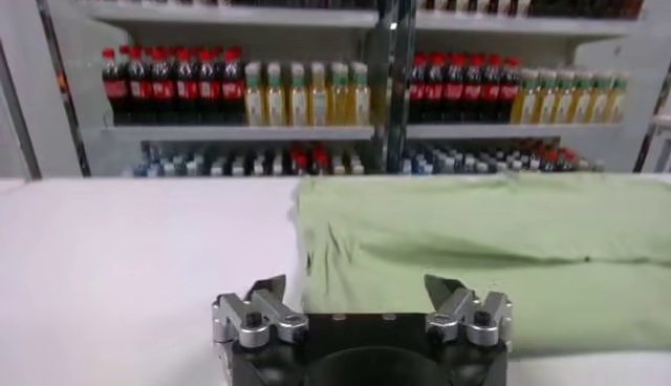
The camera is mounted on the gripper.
The surface at column 601, row 155 is at a depth of one hundred forty-five centimetres.
Between the surface at column 382, row 232 and the surface at column 386, row 104, the distance is eighty-two centimetres.
The vector from the surface at column 601, row 155 to the surface at column 31, row 164 has a length of two hundred sixty-one centimetres.
The surface at column 594, row 83 appears at a camera distance of one hundred twenty-eight centimetres.
